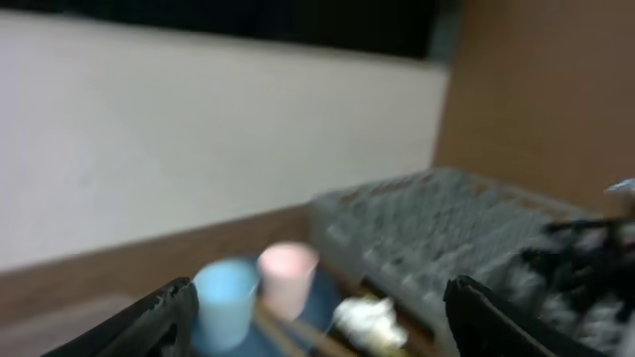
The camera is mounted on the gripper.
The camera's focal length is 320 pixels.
[request] How far forward must the end effector still travel before its fingertips draw even with the large round blue plate at pixel 329,298? [inches]
[reply] 10.1 inches
[request] Do I correct left or right to get aligned with the large round blue plate at pixel 329,298?
[reply] Right
[request] In the tool frame, what's the up-or-down component of the offset to the large round blue plate at pixel 329,298 from the tool axis? [inches]
[reply] Down by 10.7 inches
